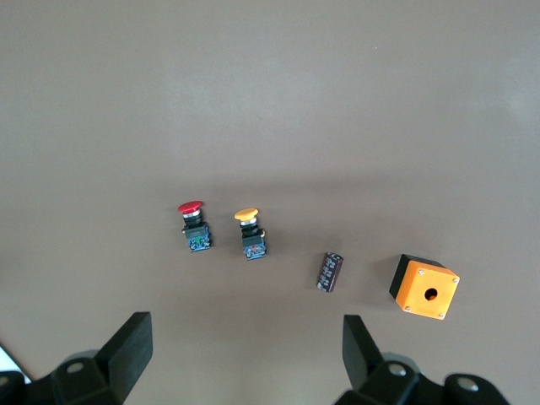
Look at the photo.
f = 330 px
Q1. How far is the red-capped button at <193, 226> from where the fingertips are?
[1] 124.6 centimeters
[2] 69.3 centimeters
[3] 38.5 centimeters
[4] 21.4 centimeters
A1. 3

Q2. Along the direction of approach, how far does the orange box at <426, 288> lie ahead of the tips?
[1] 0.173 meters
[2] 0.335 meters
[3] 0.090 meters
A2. 2

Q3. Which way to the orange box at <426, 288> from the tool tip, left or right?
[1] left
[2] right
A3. 2

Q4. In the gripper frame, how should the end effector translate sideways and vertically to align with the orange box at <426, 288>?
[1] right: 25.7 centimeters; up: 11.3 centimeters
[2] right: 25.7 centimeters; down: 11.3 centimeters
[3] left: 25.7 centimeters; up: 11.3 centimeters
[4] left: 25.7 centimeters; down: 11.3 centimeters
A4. 2

